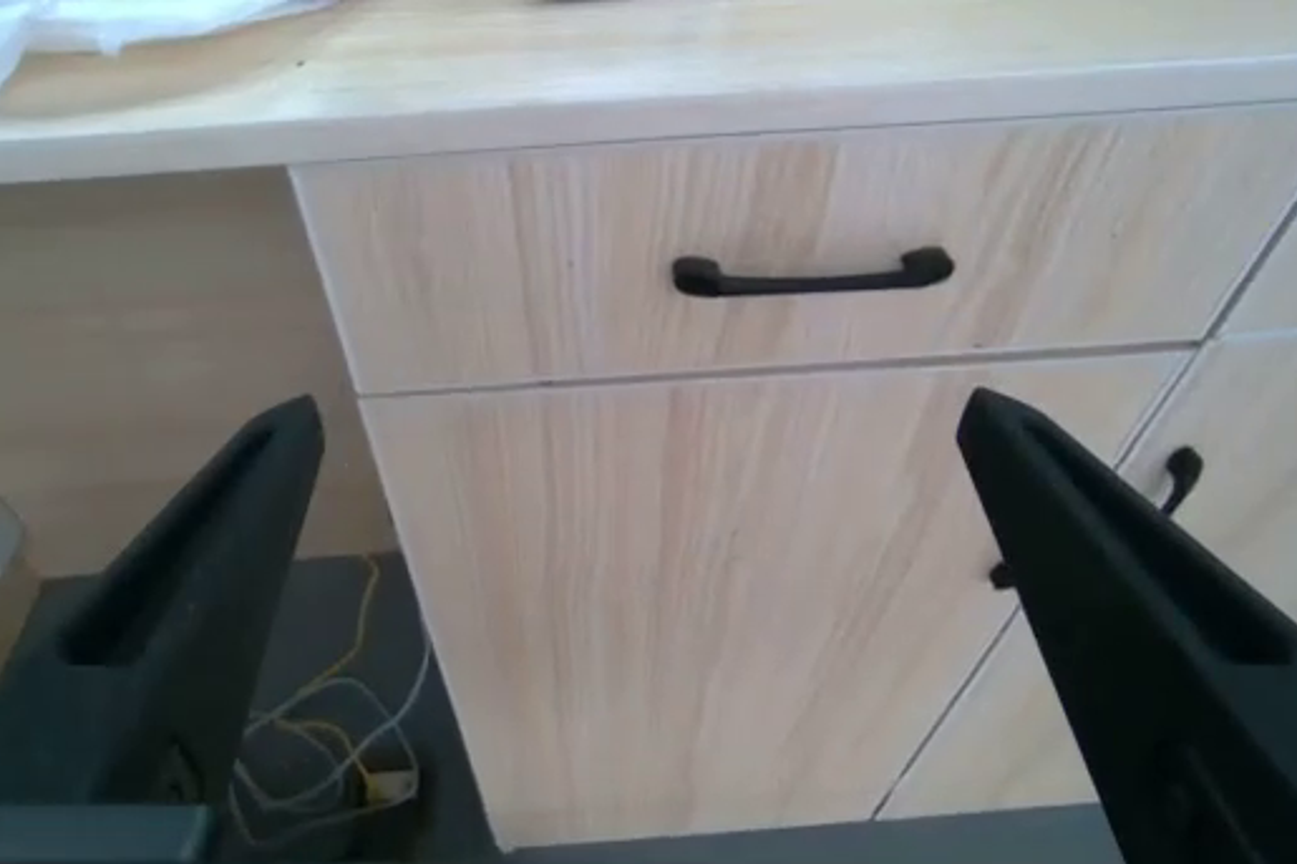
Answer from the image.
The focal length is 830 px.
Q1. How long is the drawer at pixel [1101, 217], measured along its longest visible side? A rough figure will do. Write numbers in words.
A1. four hundred sixty-eight millimetres

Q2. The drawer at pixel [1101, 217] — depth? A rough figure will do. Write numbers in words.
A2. three hundred ninety millimetres

